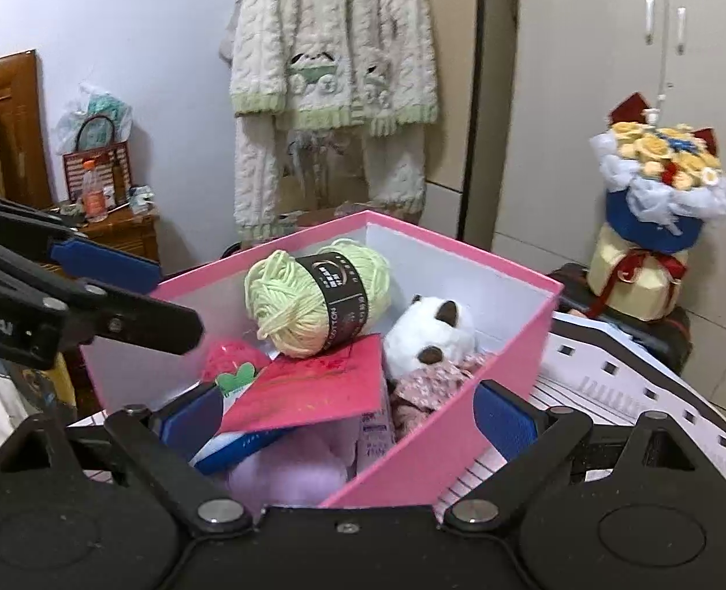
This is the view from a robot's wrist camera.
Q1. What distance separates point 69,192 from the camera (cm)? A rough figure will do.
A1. 113 cm

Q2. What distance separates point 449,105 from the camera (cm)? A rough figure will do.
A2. 115 cm

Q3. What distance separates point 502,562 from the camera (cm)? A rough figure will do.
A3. 5 cm

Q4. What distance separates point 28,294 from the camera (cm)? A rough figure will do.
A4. 9 cm

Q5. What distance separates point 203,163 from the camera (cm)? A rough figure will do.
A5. 148 cm

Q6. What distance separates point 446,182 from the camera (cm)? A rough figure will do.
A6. 126 cm

